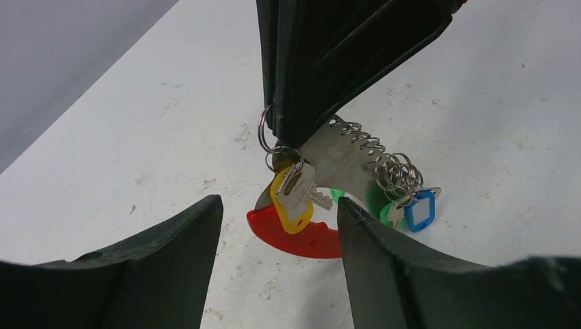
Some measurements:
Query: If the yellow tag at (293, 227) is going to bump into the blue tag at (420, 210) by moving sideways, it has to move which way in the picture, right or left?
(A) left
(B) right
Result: B
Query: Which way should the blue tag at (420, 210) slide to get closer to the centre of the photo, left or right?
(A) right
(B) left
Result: B
